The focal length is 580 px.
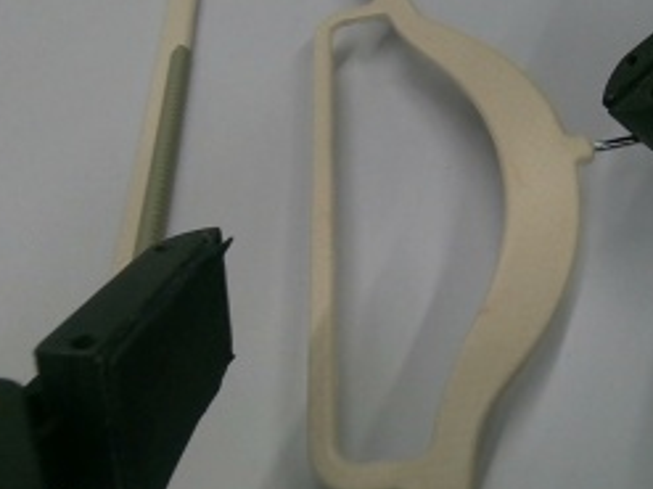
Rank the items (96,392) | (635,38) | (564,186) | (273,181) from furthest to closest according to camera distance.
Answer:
(635,38), (273,181), (564,186), (96,392)

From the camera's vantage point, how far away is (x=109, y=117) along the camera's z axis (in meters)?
0.196

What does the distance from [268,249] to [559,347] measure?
8.2 centimetres

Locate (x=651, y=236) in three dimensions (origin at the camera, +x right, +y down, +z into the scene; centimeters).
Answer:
(9.3, -0.2, 15.5)

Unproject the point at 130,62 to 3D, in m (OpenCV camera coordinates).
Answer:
(-0.068, -0.065, 0.210)

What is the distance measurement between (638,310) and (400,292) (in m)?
0.063

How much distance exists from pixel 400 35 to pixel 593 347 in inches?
4.94

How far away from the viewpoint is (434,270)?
15.6 cm

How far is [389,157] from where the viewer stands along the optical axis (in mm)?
178

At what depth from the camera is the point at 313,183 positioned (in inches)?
6.87

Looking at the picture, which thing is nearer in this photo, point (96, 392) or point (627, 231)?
point (96, 392)

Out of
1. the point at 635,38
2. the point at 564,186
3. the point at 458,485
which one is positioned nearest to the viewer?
the point at 458,485

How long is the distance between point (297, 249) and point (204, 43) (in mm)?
96

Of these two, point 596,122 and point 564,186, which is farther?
point 596,122

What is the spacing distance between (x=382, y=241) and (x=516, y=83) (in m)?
0.067

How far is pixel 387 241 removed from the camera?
162 mm

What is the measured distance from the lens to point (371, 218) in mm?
167

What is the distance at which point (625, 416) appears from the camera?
131mm

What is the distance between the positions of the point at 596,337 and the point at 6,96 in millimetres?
202

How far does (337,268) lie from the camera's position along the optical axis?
0.521 feet

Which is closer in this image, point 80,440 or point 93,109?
point 80,440

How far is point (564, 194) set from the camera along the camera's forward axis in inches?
5.98

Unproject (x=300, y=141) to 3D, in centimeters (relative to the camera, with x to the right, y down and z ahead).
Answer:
(-0.8, -3.3, 18.4)
